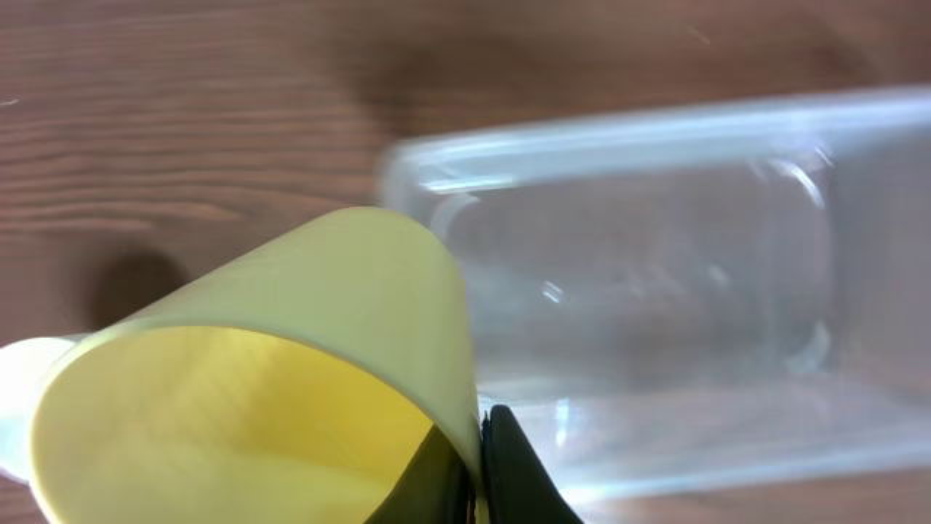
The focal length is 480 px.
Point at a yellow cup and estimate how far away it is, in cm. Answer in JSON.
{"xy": [243, 408], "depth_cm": 11.4}
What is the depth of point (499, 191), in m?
0.33
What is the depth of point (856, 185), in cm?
33.9
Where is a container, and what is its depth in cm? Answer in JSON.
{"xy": [690, 245], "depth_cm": 33.4}
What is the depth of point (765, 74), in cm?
33.1
